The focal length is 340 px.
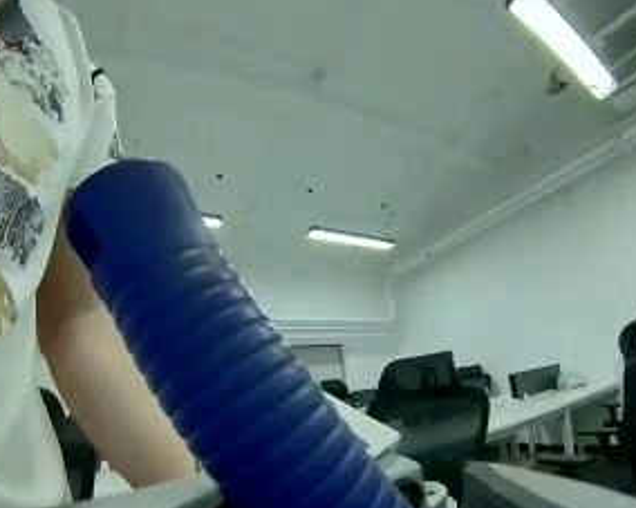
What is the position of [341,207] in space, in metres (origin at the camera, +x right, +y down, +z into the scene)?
(0.331, -0.684, 4.886)

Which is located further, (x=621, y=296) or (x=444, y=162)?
(x=444, y=162)

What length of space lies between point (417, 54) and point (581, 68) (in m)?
1.384

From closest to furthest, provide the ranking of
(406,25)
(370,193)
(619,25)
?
(619,25), (406,25), (370,193)

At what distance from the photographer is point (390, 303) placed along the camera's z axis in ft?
19.575

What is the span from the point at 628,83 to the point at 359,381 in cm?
543.1

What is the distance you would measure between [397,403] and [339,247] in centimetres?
467.4

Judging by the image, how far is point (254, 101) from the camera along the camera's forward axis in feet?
10.561

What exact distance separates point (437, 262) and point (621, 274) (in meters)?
2.704

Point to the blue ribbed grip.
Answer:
(285, 419)

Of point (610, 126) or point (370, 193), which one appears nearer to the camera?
point (610, 126)

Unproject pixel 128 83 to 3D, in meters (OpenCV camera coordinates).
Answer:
(-1.757, -1.585, 2.873)

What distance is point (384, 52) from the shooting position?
2.760 metres

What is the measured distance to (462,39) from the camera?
101.33 inches

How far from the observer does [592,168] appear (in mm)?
3012

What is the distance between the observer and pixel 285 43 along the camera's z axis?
2.692 m

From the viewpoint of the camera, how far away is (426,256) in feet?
16.662

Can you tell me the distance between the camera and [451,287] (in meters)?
4.729
